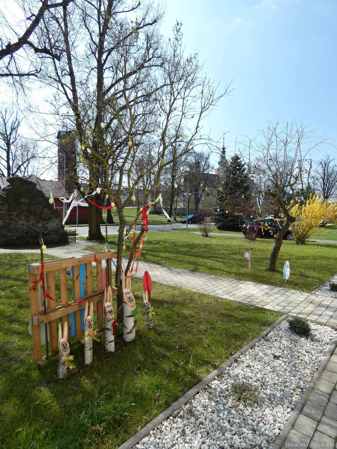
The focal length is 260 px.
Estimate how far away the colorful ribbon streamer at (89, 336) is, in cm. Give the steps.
Opposite edges: (81, 341), (99, 339)
True size: about 21.3 cm
Apparent size = sqrt((99 - 81)^2 + (341 - 339)^2) = 18 px
Depth = focal length * true size / apparent size = 260 * 21.3 / 18 = 307.7 cm
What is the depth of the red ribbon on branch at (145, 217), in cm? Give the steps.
Opposite edges: (144, 206), (146, 231)
True size: about 36.7 cm
Apparent size = sqrt((146 - 144)^2 + (231 - 206)^2) = 25 px
Depth = focal length * true size / apparent size = 260 * 36.7 / 25 = 381.7 cm
